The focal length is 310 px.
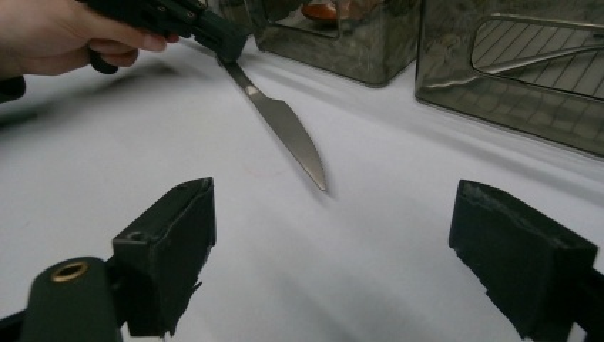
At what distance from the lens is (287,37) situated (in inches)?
10.34

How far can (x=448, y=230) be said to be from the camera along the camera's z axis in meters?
0.141

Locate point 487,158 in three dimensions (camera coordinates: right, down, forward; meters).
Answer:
(0.099, -0.006, 0.164)

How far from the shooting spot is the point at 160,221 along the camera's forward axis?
6.8 cm

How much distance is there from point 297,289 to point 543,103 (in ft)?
0.501

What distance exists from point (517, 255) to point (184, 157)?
19.7cm

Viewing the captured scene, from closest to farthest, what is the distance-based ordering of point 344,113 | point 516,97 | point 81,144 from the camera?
point 516,97 < point 344,113 < point 81,144

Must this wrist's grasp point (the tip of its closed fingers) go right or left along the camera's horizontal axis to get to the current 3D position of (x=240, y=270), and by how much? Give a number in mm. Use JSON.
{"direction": "left", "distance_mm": 38}

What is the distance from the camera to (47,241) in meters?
0.185

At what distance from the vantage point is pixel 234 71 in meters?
0.280

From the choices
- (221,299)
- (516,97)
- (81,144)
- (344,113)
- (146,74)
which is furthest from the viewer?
(146,74)

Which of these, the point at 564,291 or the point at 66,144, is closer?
the point at 564,291

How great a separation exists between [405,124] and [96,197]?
0.678 ft

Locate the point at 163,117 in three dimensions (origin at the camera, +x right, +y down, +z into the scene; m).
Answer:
(-0.115, -0.044, 0.256)

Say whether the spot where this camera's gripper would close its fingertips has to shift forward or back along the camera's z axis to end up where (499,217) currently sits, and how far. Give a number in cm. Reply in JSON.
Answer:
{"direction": "back", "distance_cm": 3.7}

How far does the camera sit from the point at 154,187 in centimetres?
19.9

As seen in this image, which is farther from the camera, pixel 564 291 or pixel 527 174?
pixel 527 174

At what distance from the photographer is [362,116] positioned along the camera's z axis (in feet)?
0.682

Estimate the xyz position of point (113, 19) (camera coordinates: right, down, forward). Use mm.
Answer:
(-147, -118, 239)

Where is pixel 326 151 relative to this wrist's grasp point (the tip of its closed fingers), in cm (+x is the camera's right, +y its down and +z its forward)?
(0.7, -1.8, 7.9)

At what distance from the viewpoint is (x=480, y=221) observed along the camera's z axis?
82 millimetres

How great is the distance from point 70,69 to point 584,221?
0.374 meters

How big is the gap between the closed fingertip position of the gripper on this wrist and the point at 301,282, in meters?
0.051

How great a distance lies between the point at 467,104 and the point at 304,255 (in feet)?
0.434

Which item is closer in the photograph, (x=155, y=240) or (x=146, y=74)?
(x=155, y=240)

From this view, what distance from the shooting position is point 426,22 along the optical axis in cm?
17.3

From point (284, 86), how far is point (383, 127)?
0.318 ft
